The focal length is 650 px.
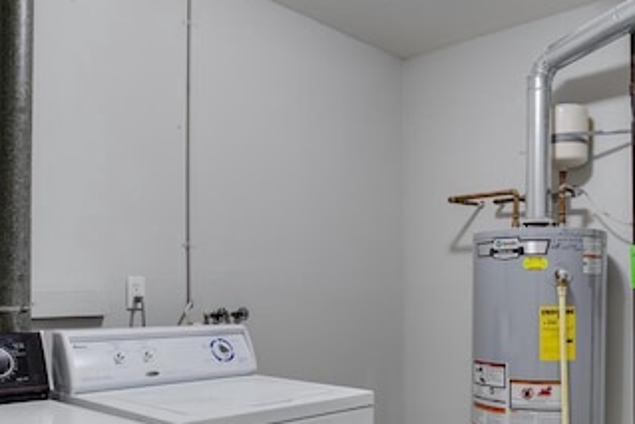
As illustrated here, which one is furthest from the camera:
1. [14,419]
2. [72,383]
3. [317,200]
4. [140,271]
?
[317,200]

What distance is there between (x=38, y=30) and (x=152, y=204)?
2.14 feet

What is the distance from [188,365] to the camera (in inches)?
79.3

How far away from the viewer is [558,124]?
2.75 meters

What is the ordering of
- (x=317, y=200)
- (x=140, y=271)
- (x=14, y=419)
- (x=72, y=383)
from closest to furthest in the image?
(x=14, y=419)
(x=72, y=383)
(x=140, y=271)
(x=317, y=200)

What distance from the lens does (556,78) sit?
9.77 ft

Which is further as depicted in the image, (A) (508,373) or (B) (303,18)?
(B) (303,18)

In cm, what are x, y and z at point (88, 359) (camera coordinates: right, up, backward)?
(-64, -41, -181)

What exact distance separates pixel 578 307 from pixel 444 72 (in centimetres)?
150

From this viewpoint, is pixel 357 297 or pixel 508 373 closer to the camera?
pixel 508 373

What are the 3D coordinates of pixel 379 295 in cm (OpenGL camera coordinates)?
(32, -43, -328)

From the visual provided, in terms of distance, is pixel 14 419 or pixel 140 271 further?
pixel 140 271

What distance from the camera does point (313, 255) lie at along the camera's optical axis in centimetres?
297

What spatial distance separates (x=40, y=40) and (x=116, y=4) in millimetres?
322

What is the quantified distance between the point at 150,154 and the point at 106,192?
0.23 metres

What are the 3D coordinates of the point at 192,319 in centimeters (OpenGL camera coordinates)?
(-47, -41, -246)

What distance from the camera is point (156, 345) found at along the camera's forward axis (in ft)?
6.48

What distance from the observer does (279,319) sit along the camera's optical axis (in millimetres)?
2780

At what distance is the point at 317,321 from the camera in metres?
2.94

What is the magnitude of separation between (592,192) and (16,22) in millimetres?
2258

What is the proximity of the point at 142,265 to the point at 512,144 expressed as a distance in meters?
1.77

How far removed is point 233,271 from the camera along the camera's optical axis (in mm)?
2629

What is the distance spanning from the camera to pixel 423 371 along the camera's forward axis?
3287 millimetres
